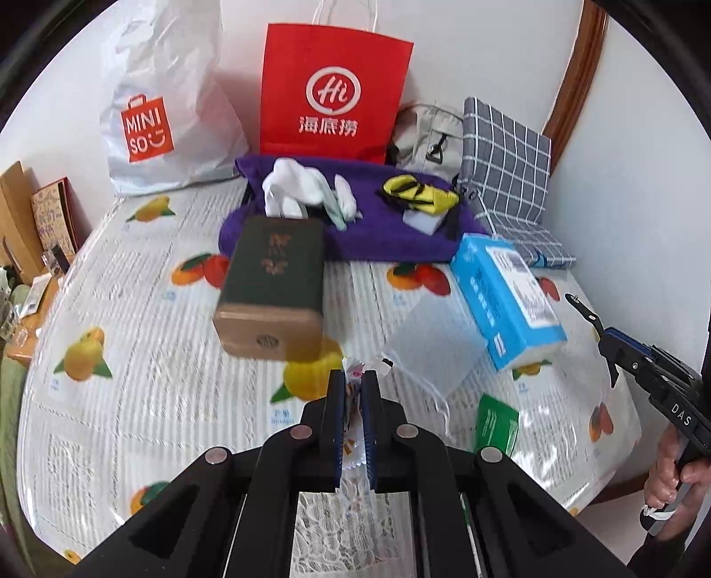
Which one is deeper in the image, the point at column 539, row 110 or the point at column 197, row 296?
(A) the point at column 539, row 110
(B) the point at column 197, row 296
Answer:
(A)
Which one is deeper in the image, the point at column 426, row 395 or the point at column 478, row 103?
(A) the point at column 478, row 103
(B) the point at column 426, row 395
Answer:
(A)
Which one is deeper in the image, the point at column 174, row 440 or the point at column 489, row 108?
(A) the point at column 489, row 108
(B) the point at column 174, row 440
Answer:
(A)
Camera-to-point at column 366, row 514 range?
(A) 88 mm
(B) 49 mm
(C) 159 mm
Answer:
(C)
Can you estimate how far the point at column 426, row 395 is from the point at column 539, row 110?
(A) 384 mm
(B) 1568 mm
(C) 3168 mm
(D) 776 mm
Answer:
(D)
